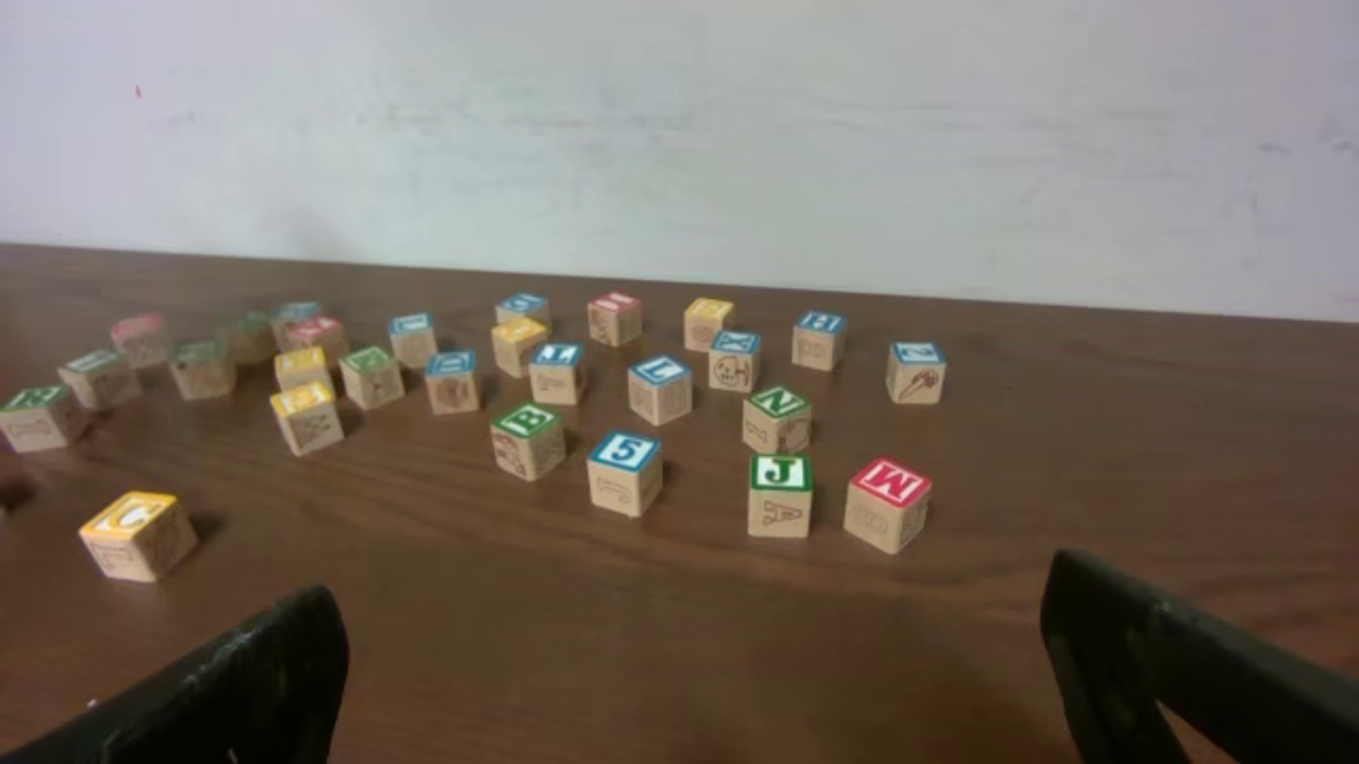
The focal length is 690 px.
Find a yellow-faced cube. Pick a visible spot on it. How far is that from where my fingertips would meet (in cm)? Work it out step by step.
Where the fingertips would meet: at (671, 631), depth ≈ 9.5 cm
Yellow-faced cube: at (139, 537), depth ≈ 32.2 cm
Ahead = object depth − fingertip depth = 32.2 − 9.5 = 22.7 cm
Right of the fingertips ≈ -25.2 cm
Down from the fingertips ≈ 4.1 cm
Straight-line distance = √(ahead² + right² + down²) = √(22.7² + (-25.2)² + 4.1²) = 34.2 cm
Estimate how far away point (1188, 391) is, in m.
0.450
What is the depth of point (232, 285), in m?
0.669
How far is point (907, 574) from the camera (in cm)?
32.4
